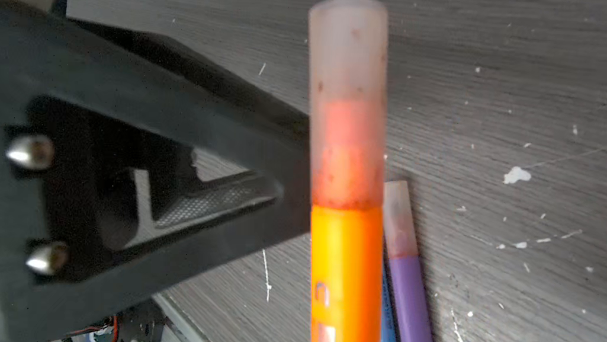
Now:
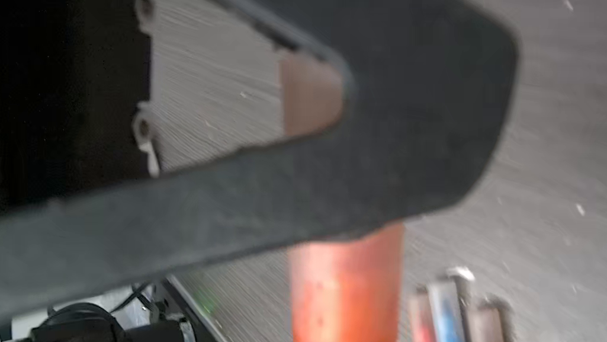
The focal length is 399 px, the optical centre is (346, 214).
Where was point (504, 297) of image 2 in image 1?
[412, 169]
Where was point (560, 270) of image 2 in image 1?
[461, 132]
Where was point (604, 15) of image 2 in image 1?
out of view
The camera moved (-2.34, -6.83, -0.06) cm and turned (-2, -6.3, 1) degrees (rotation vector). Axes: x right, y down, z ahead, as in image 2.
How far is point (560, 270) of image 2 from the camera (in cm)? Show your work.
Same point in image 1: (461, 132)
Lens distortion: small
Corrected for the turn = (461, 132) rotated by (2, 6.3, -1) degrees = (510, 111)
Parallax in y = 111 - 270 = -159 px
Pixels from centre = 111 - 214 = -103 px
Depth = (focal length × move down - pixels from centre × move ahead) / parallax = (399 × (-6.83) - (-103) × (-0.06)) / (-159) = (-2725.17 - 6.18) / (-159) = -2731.35 / (-159) = 17.2 cm
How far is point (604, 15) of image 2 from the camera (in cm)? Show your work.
Same point in image 1: out of view, so can't triangulate
Estimated depth ≈ 16.5 cm
